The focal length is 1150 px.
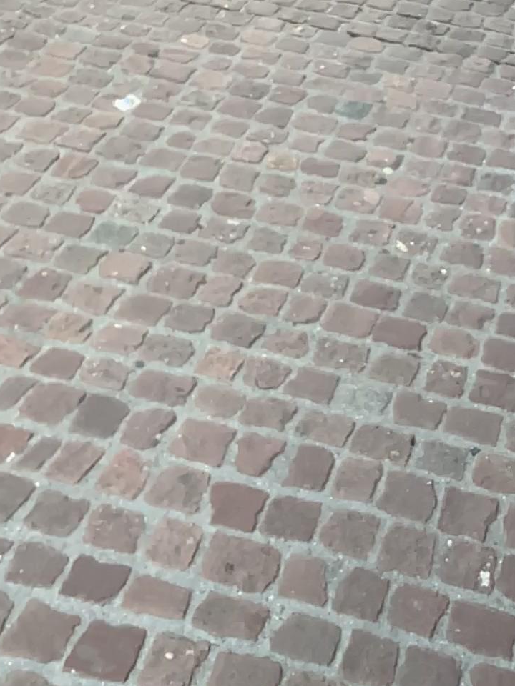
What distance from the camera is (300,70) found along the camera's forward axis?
3.16 metres

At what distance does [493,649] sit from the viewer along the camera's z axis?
5.72 feet

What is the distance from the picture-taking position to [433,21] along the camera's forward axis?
3.45m

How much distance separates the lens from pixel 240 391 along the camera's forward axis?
216 centimetres

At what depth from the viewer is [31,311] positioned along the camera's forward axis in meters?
2.32

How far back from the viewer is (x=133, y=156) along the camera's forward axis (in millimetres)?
2778

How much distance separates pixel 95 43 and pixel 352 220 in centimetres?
109

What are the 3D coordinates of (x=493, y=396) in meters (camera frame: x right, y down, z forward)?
(0.44, 0.10, 2.16)

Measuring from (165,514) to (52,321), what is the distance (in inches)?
21.5

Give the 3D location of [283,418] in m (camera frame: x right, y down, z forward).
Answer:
(0.05, 0.13, 2.11)

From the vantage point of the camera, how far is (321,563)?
186cm

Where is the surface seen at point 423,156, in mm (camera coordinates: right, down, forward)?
(413, -466, 2830)

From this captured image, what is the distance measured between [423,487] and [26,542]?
652 mm

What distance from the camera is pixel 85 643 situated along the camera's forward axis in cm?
174

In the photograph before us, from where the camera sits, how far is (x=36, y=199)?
2.63 meters
